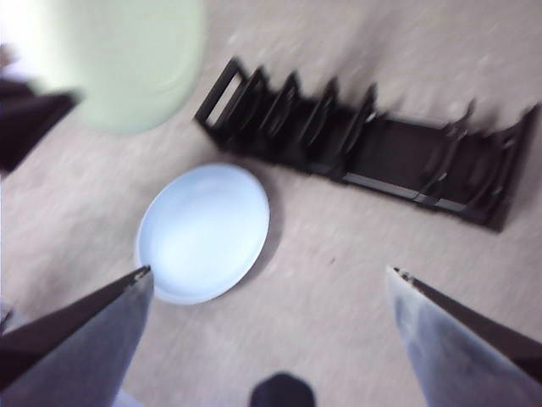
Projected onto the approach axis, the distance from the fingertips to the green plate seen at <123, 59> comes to 0.23 m.
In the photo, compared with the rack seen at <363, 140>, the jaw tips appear lower.
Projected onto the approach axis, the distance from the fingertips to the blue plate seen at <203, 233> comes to 0.37 m.
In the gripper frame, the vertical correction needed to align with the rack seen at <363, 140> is 0.03 m down.
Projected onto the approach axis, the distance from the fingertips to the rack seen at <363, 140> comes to 0.39 m.
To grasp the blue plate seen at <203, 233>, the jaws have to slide left.
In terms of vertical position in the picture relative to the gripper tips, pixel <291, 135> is further up.
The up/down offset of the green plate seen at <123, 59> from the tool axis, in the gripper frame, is 0.07 m up.
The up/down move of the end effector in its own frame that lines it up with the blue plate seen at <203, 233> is 0.16 m down.
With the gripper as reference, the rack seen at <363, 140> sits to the right.
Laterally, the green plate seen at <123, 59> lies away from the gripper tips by 0.13 m left.
